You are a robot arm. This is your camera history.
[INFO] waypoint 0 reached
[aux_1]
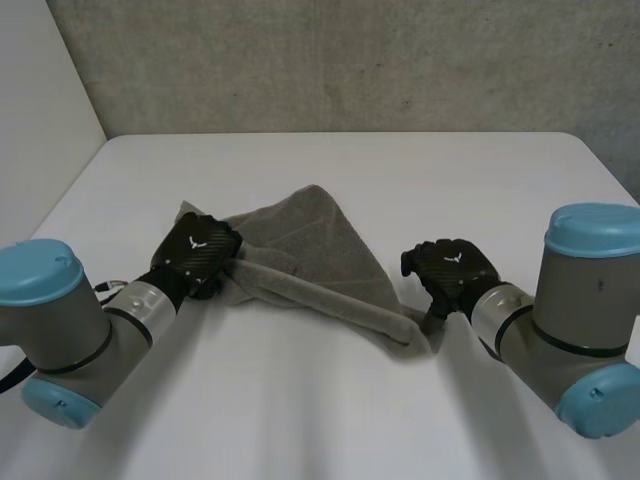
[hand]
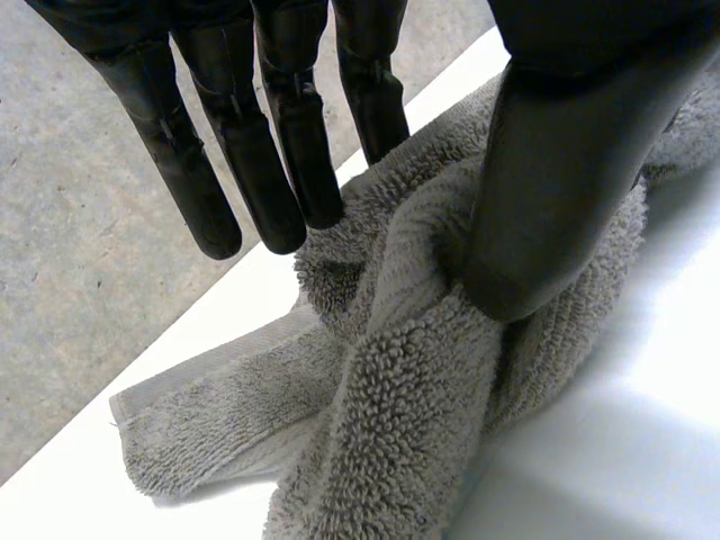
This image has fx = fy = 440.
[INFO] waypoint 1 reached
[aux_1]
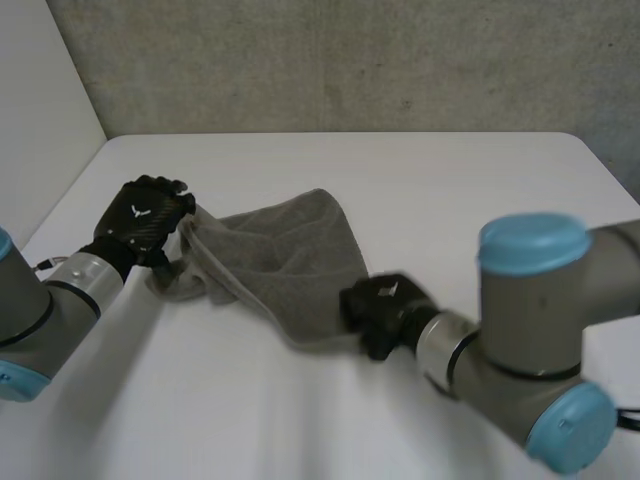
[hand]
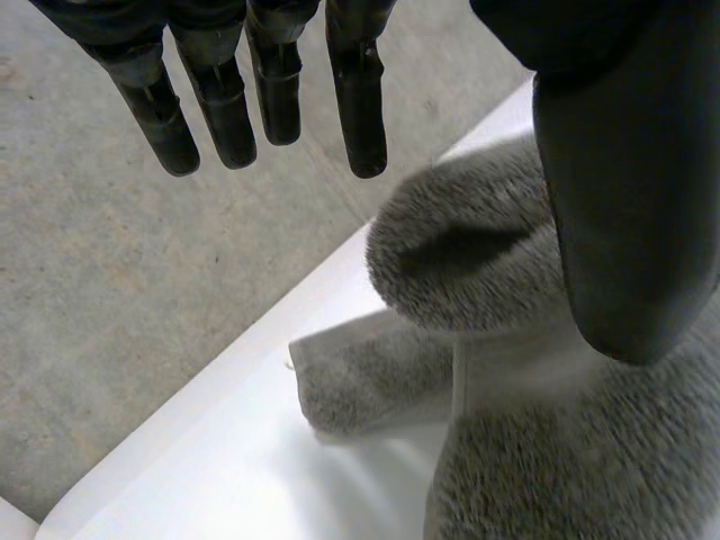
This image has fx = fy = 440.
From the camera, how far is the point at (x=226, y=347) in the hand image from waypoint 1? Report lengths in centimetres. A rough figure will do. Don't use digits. Sixty centimetres
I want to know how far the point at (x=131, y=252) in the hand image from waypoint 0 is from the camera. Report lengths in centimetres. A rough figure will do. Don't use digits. Fifty-six centimetres
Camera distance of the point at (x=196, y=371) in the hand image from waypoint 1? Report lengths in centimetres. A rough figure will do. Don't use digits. Fifty-eight centimetres
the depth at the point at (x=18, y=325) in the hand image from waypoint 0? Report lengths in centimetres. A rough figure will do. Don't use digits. Fifty centimetres
